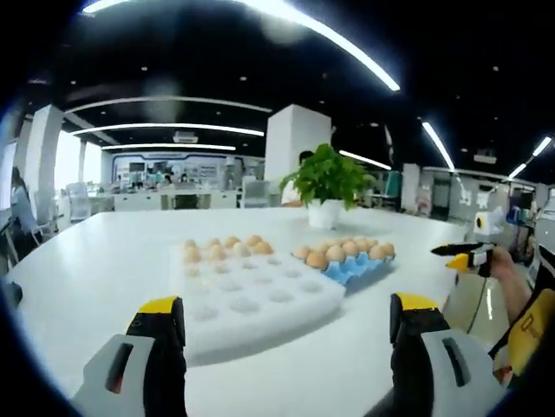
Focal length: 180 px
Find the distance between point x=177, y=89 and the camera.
Approximately 2419 mm.
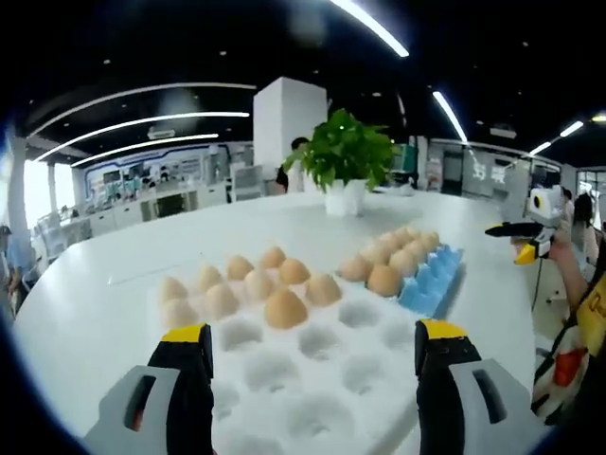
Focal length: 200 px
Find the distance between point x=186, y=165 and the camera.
Approximately 4829 mm.
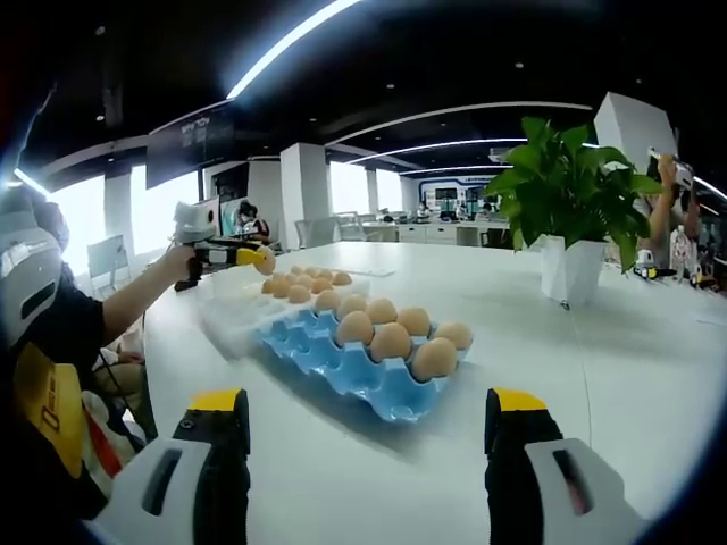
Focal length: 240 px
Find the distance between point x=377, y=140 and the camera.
Approximately 4459 mm.
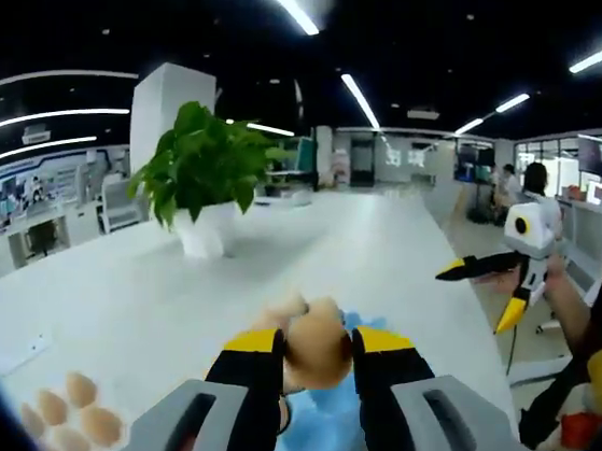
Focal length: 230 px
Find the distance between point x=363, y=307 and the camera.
Approximately 322 mm.
